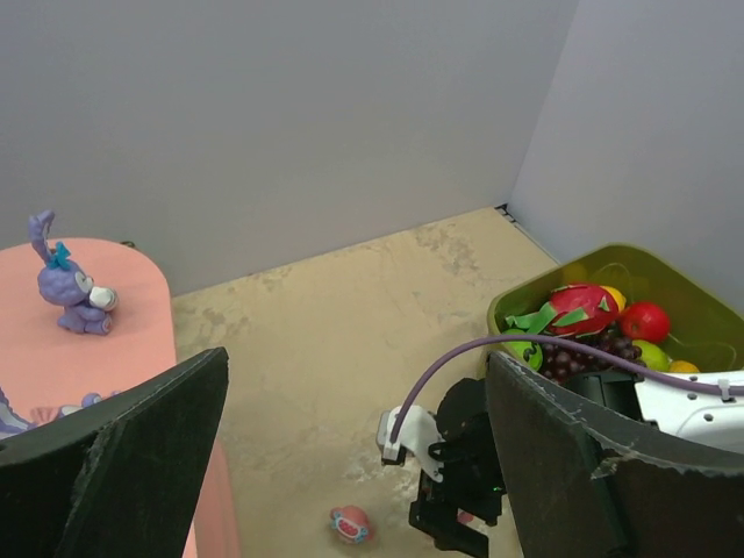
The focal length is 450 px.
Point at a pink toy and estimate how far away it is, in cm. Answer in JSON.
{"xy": [350, 522], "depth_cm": 54.2}
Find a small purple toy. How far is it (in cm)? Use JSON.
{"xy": [65, 285], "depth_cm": 30.2}
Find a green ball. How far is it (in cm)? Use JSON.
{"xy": [528, 351], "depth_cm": 65.2}
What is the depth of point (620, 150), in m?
0.85
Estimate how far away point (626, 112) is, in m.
0.82
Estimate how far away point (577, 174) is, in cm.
95.3
